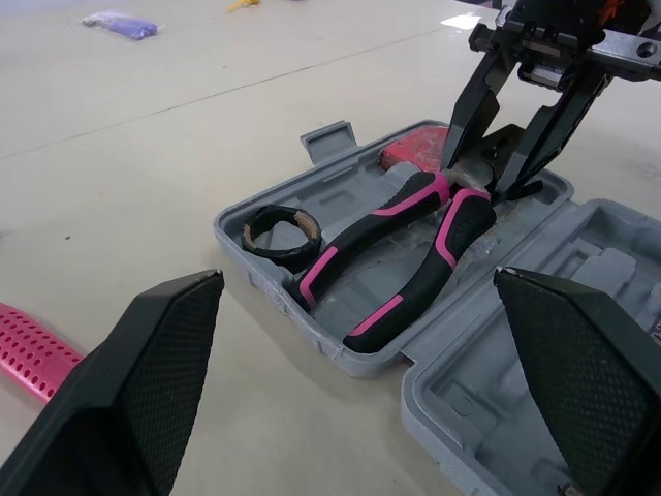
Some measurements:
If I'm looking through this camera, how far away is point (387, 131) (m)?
0.324 m
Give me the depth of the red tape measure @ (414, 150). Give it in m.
0.269 m
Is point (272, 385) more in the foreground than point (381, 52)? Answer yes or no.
Yes
